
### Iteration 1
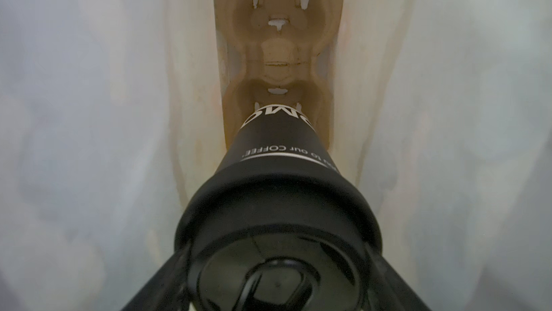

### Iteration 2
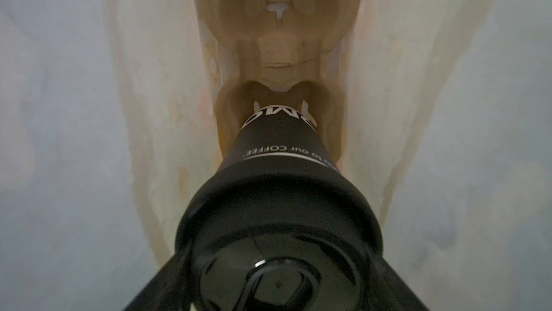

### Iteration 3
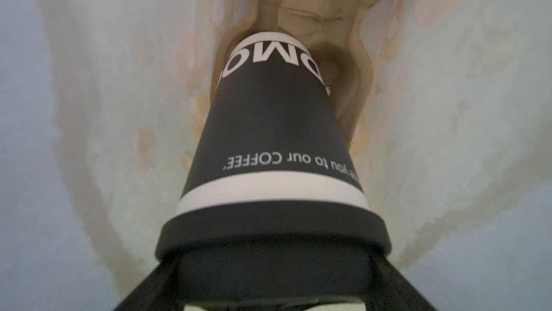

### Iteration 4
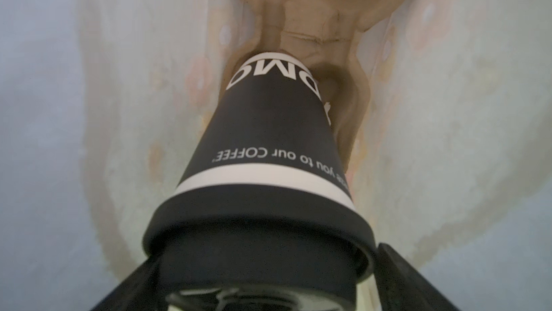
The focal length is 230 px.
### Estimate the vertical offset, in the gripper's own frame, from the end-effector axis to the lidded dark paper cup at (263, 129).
up 44 mm

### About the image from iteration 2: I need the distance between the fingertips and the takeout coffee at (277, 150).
about 42 mm

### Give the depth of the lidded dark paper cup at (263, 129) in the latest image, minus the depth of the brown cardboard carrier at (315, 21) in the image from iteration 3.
-69 mm

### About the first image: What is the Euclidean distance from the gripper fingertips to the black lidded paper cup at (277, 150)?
about 43 mm

